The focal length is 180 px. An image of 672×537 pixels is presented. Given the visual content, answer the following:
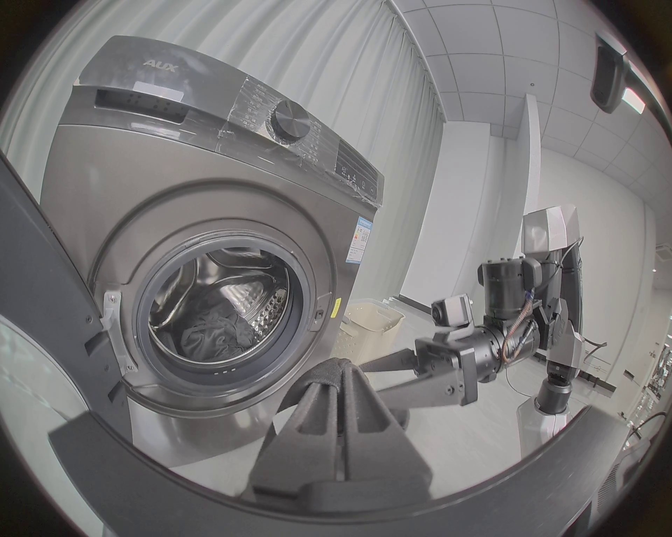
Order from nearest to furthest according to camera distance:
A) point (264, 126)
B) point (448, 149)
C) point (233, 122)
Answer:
point (233, 122)
point (264, 126)
point (448, 149)

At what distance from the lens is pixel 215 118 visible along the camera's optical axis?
0.485 feet

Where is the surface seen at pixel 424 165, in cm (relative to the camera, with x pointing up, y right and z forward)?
(122.9, 106.2, 188.0)

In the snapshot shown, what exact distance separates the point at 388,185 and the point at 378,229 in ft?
1.284

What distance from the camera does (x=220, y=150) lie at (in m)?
0.173

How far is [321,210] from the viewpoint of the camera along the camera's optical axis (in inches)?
12.68

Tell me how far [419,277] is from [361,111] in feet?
6.916

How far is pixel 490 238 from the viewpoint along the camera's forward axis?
75.05 inches

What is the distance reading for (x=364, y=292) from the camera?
5.794ft

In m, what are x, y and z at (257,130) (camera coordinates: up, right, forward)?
(0.174, -0.100, 0.186)

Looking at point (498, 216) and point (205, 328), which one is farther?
point (498, 216)

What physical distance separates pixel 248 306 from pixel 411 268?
231.4cm

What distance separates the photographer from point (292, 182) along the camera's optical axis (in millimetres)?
261

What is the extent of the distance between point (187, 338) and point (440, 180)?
2.999 meters

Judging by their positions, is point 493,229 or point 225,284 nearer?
point 225,284

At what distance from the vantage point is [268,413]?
40.3 cm

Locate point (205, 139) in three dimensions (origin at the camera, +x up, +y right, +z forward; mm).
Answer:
(148, -150, 155)

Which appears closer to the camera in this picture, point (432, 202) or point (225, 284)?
point (225, 284)

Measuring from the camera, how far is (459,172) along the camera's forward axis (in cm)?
207.1

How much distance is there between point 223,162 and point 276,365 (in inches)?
15.92

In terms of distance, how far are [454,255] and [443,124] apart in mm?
2087

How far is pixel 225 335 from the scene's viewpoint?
452 millimetres

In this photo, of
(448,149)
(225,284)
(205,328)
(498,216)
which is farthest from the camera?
(448,149)
